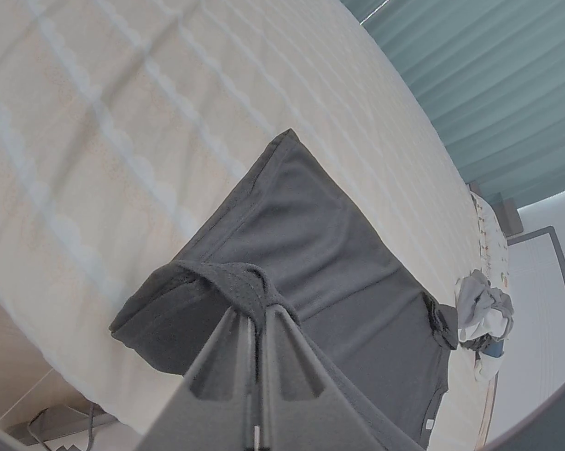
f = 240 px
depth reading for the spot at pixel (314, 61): 407 mm
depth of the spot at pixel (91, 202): 141 mm
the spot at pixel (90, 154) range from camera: 144 mm
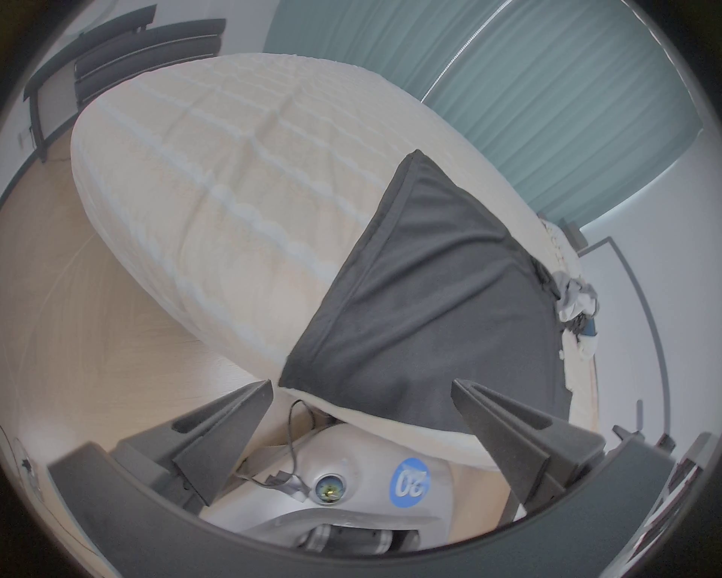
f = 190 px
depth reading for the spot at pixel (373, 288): 161 mm
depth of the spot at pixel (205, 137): 142 mm
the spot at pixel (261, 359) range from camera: 132 mm
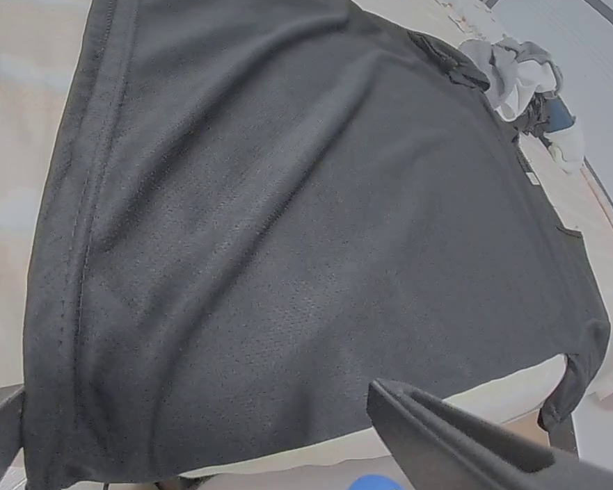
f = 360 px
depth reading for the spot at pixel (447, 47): 498 mm
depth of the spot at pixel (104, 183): 119 mm
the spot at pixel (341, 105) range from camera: 256 mm
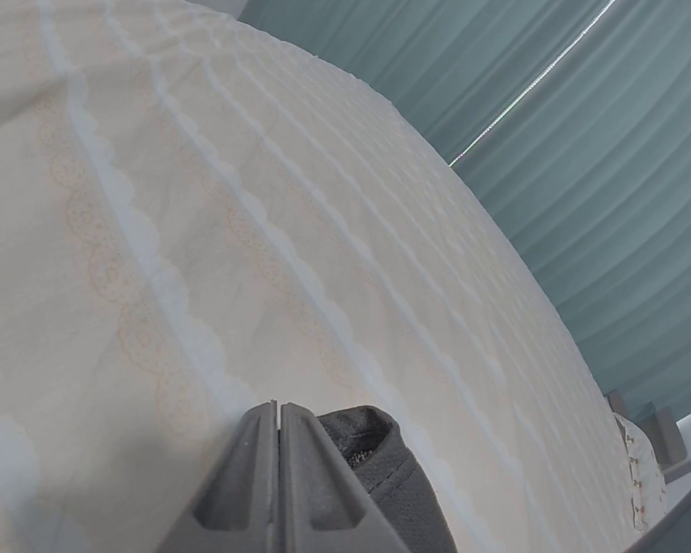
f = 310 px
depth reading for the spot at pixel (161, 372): 94 mm
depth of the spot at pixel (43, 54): 108 mm
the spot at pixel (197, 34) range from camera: 285 mm
